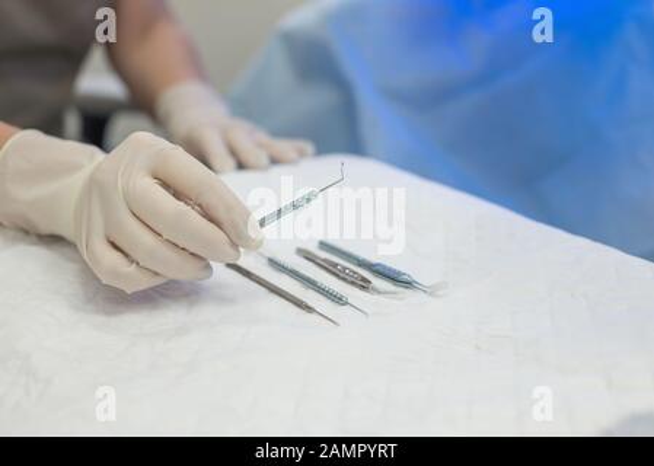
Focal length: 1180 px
how far between the surgical instrument seen at (382, 270) and the white latex glove seen at (220, 131)
Give it in centimeters. Just the number. 40.1
the depth at the surgical instrument seen at (382, 270)? Give it in centimeters. Just the number. 96.5
Depth estimate for the spot at (548, 347), please. Give it in centimeters. Just the number. 85.6
Depth check: is the spot at (546, 259) in front of the spot at (551, 69) from the camera's point of view? Write 1 for yes and 0 for no. 1
Guess how far the white latex glove seen at (220, 131) is from the lens. Give it in centimeters. Just the number. 130.2
Please compute the straight-line distance between the spot at (310, 41) and the spot at (548, 347). Give it in centimeters. Just the number. 68.2
Range to the spot at (310, 41)? Give it in centimeters. Just the number. 143.3
